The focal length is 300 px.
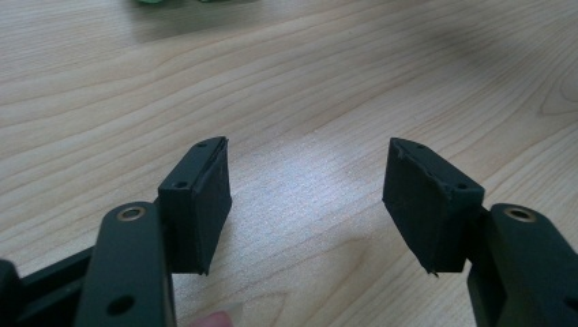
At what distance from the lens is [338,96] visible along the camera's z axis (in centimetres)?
15.7

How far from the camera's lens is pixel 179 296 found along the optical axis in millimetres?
99

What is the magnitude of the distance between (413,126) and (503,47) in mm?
115

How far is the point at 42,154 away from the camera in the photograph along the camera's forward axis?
117 mm

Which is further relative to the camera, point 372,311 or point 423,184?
point 372,311

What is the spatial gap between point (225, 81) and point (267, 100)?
2.4 centimetres

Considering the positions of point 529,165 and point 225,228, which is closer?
point 225,228

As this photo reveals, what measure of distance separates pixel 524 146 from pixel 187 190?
0.571 feet

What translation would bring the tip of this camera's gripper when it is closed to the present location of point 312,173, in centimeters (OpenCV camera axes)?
(0.1, 0.2, 1.9)

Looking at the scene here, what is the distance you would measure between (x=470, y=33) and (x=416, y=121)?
105 mm

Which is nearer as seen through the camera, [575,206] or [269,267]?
[269,267]

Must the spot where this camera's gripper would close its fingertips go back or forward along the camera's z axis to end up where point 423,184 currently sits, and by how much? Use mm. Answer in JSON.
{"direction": "back", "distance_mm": 31}

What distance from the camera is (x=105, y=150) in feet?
0.400

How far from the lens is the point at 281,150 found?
0.440ft

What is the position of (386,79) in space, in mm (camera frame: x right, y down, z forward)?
(56, -48, 169)

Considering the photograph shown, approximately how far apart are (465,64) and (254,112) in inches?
5.57

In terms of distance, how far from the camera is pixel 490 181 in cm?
14.2

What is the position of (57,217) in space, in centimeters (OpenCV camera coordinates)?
(-8.4, 1.9, 10.6)

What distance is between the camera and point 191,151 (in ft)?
0.292

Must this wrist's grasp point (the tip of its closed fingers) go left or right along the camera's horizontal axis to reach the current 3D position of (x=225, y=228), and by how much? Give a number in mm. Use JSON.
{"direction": "left", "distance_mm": 34}

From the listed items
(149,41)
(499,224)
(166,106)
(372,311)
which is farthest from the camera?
(149,41)

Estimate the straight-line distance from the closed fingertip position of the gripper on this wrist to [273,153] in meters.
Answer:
0.028

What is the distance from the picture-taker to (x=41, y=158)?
0.382 ft

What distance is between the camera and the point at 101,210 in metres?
0.110

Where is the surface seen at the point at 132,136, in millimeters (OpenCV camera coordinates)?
(-67, -12, 127)

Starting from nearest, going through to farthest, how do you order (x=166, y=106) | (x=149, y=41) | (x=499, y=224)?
(x=499, y=224) < (x=166, y=106) < (x=149, y=41)

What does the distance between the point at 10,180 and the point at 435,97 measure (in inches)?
7.92
